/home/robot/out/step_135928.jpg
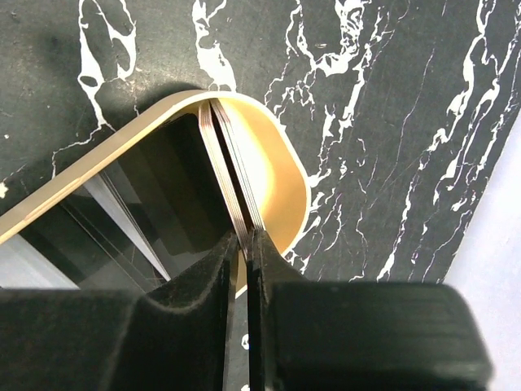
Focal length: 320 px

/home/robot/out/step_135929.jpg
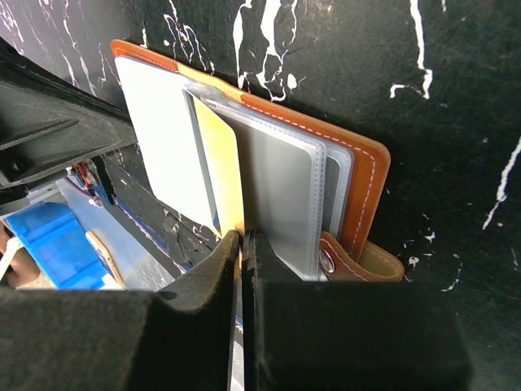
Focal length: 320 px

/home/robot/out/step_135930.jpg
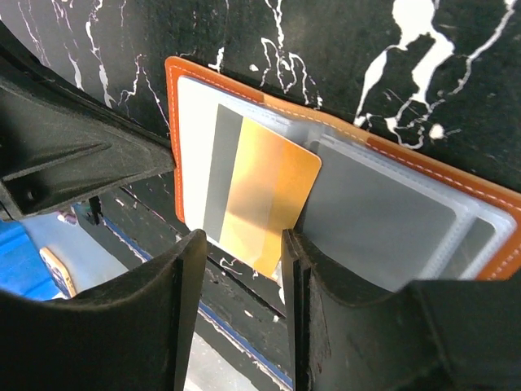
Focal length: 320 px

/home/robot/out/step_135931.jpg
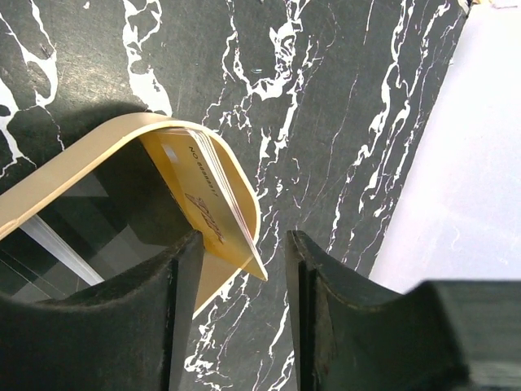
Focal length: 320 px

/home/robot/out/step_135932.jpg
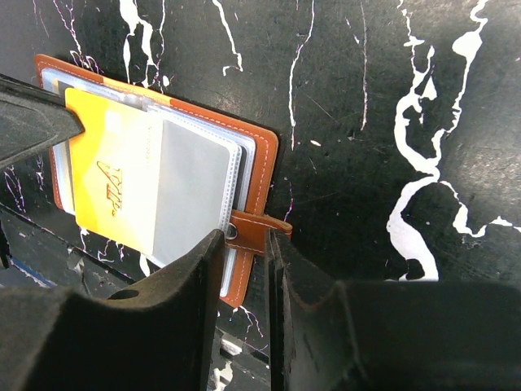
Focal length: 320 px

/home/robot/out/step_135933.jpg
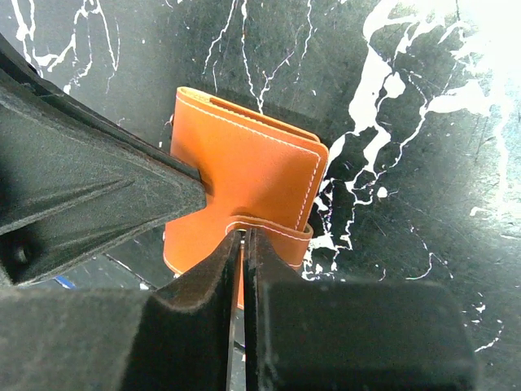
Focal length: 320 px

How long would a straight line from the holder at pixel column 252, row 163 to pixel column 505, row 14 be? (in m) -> 0.098
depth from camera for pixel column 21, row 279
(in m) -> 0.112
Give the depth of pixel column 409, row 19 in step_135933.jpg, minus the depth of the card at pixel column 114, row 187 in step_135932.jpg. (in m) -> -0.066
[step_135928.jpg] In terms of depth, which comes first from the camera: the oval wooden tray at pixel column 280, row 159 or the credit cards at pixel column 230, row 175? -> credit cards
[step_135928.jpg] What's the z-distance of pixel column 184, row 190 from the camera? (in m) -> 0.179
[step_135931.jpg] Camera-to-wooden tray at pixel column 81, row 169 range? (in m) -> 0.118
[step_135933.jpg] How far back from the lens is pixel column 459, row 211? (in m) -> 0.126
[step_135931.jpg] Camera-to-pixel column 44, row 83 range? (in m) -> 0.136
